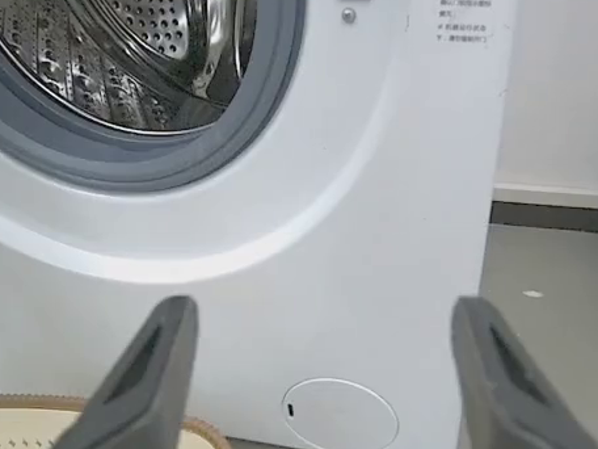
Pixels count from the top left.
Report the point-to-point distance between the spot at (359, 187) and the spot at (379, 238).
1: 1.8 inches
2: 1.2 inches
1
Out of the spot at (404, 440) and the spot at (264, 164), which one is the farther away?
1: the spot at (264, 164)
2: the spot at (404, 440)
2
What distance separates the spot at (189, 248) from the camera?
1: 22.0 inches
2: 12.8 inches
1
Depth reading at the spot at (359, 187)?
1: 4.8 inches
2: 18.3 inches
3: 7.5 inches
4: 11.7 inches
2
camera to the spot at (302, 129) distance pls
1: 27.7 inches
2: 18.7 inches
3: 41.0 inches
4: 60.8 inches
2
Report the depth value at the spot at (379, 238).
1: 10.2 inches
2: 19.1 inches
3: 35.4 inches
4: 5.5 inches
2
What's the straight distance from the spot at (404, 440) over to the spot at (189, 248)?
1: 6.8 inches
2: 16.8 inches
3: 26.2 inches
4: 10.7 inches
4
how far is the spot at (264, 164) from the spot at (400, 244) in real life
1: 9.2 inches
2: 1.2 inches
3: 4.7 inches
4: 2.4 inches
3
